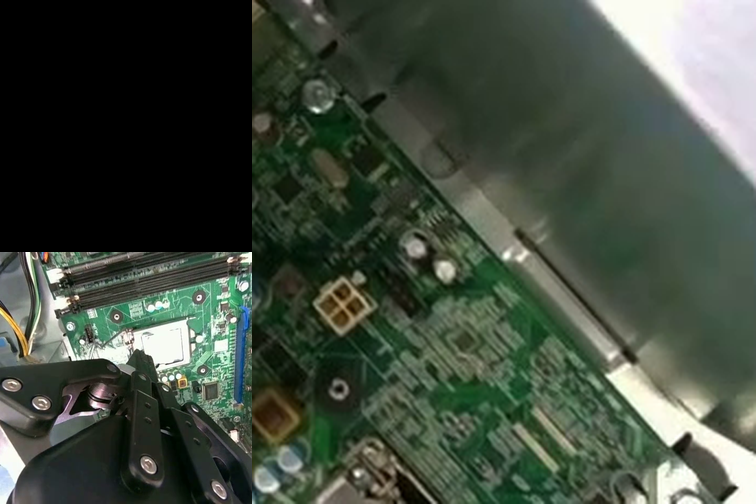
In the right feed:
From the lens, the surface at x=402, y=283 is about 8 inches away.
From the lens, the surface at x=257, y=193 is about 8 inches away.
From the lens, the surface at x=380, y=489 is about 8 inches away.
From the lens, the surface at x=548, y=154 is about 5 inches away.
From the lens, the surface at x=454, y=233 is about 8 inches away.
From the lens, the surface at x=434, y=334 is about 8 inches away.
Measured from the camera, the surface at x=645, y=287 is 6 inches away.
